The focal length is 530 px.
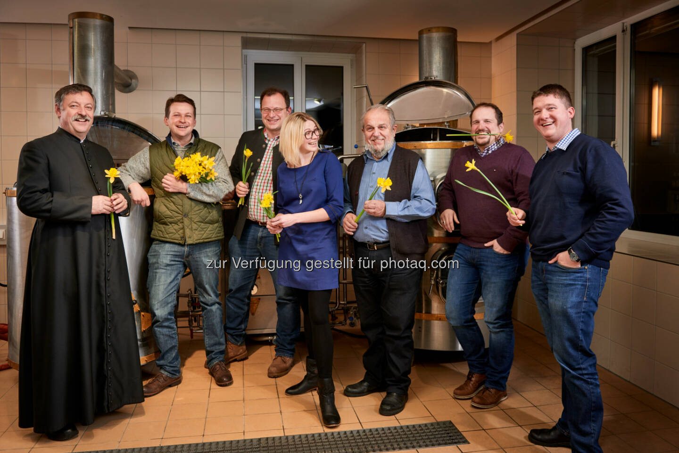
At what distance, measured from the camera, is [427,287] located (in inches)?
122

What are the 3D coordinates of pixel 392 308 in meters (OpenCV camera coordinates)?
(0.26, 0.40, 2.56)

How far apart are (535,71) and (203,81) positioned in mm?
2934

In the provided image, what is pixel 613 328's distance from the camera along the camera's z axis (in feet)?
10.2

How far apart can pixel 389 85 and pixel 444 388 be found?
3083 mm

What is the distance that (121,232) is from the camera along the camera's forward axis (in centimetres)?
274

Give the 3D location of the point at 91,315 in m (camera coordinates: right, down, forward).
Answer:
(-1.12, 0.40, 2.37)

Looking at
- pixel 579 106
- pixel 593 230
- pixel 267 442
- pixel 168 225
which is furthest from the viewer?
pixel 579 106

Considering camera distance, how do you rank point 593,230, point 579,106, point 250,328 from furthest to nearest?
1. point 579,106
2. point 250,328
3. point 593,230

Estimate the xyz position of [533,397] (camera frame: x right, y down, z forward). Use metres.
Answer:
(1.02, 0.90, 2.76)

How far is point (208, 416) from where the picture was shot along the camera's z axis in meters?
2.58

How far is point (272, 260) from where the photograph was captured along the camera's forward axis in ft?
10.1

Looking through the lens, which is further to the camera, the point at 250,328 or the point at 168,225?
the point at 250,328

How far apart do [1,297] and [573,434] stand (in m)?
4.26

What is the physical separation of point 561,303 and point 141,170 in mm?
2173

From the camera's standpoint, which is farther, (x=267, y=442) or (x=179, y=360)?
(x=179, y=360)

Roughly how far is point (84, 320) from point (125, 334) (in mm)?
210

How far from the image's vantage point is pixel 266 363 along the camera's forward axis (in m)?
3.36

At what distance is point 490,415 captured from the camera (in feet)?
8.36

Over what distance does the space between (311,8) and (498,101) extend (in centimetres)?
202

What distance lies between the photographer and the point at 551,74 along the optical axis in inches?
181

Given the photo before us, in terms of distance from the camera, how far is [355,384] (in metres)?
2.79
